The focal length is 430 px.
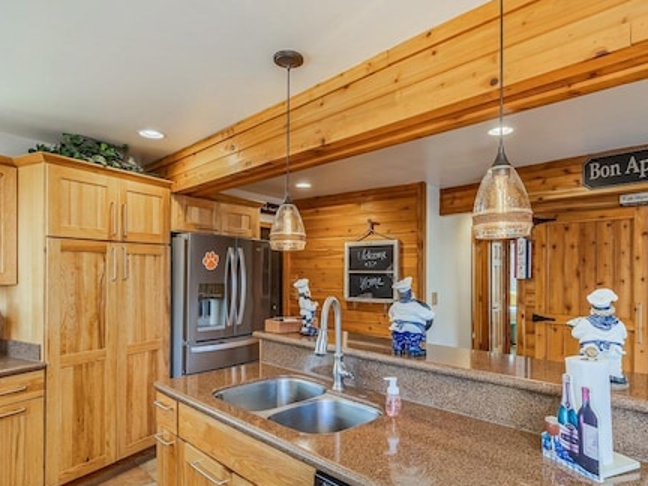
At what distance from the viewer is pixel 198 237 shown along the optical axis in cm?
339

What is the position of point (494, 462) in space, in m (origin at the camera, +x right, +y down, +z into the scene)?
(0.51, 0.66, 1.21)

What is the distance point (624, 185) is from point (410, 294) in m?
2.35

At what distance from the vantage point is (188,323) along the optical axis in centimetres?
330

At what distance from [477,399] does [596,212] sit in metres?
2.69

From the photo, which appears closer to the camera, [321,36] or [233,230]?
[321,36]

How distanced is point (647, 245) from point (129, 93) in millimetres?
3766

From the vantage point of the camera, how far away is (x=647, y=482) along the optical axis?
1.07 metres

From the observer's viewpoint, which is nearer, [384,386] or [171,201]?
[384,386]

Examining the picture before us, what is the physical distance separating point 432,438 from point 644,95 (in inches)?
85.9

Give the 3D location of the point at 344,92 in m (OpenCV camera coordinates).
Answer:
(0.10, -0.71, 2.07)

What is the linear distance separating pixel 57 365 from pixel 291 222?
5.78ft

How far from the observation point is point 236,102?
2458 mm

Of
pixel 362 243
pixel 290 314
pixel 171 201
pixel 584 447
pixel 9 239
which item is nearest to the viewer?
pixel 584 447

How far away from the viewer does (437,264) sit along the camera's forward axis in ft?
14.4

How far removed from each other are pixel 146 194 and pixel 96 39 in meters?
1.51

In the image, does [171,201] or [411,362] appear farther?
[171,201]

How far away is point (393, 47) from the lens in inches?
72.3

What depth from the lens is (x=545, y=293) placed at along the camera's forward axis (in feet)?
12.4

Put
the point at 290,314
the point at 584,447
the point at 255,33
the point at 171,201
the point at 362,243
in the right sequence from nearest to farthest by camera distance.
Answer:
1. the point at 584,447
2. the point at 255,33
3. the point at 171,201
4. the point at 362,243
5. the point at 290,314

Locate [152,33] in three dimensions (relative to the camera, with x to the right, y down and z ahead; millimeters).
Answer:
(-686, -833, 1802)

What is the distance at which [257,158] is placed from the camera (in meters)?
2.60

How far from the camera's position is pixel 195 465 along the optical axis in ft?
5.86
